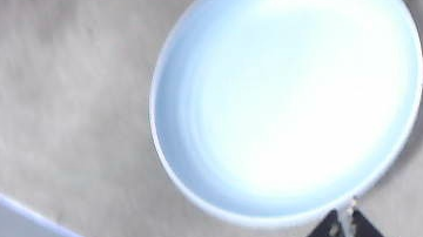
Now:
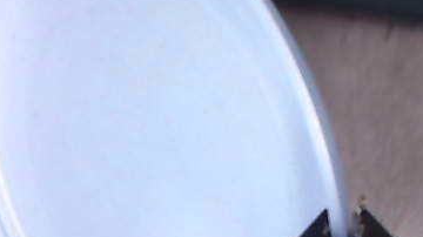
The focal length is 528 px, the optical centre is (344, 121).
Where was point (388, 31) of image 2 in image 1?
out of view
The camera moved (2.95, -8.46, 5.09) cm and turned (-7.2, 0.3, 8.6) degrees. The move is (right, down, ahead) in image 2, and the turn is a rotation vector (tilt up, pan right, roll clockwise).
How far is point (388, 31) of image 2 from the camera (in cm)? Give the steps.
In image 1: out of view, so can't triangulate
Depth ≈ 31.1 cm
